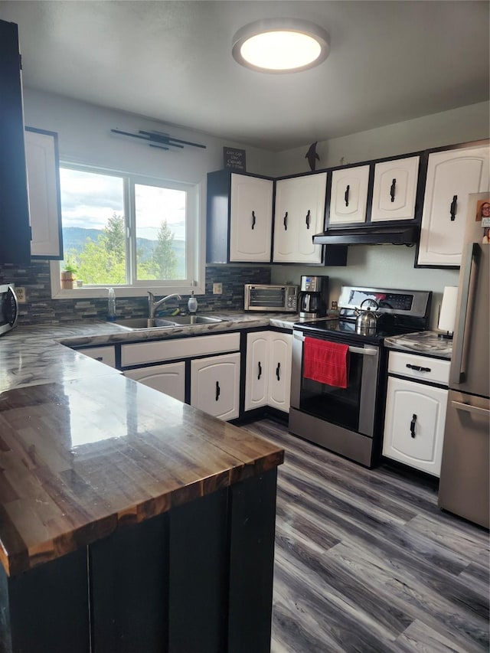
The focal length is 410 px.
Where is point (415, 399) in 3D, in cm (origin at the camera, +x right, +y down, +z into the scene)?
(103, 44, 249)

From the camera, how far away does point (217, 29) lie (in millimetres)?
1900

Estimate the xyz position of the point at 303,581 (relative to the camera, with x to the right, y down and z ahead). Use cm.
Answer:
(25, 108, 175)

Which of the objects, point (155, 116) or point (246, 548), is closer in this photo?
point (246, 548)

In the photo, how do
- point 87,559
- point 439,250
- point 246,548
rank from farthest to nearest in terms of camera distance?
point 439,250 → point 246,548 → point 87,559

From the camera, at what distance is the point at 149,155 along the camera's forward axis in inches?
128

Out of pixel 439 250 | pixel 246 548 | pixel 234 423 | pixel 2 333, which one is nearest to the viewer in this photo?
pixel 246 548

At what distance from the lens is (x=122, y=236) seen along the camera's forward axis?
3236 mm

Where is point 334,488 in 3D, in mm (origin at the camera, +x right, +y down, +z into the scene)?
(538, 971, 2471)

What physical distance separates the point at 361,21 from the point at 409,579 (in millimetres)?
2429

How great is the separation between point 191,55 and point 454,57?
135 cm

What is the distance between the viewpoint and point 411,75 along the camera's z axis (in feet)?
7.63

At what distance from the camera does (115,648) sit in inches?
28.9

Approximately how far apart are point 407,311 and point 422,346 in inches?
24.7

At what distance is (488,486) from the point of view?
6.77 ft

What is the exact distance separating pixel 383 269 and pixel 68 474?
2970mm

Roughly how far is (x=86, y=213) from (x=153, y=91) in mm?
983

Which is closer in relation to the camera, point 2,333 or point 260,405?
point 2,333

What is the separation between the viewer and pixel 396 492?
246 centimetres

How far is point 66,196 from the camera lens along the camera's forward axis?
296 cm

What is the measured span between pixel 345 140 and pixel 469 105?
98cm

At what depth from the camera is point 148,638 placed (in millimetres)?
780

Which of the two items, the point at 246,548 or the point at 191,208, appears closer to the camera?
the point at 246,548
